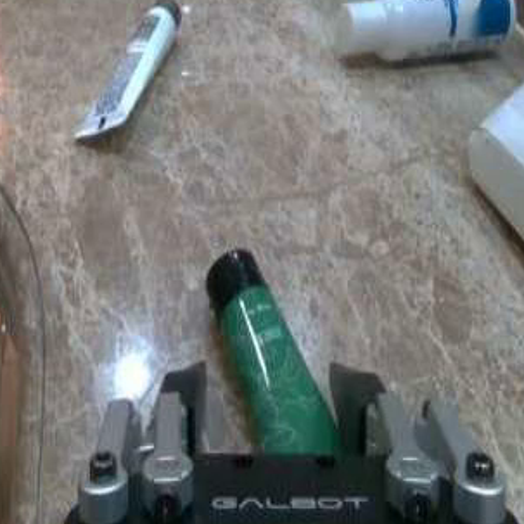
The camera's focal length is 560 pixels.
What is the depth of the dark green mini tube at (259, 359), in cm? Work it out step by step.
Real size ≈ 2.7 cm
Opposite edges: (229, 371), (298, 346)
Size in pixels = √((298 - 229)² + (371 - 346)²) = 73 px
Depth = focal length × real size / size in pixels = 560 × 2.7 / 73 = 20.7 cm
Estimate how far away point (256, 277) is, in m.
0.23
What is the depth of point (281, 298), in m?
0.26
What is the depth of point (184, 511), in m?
0.12
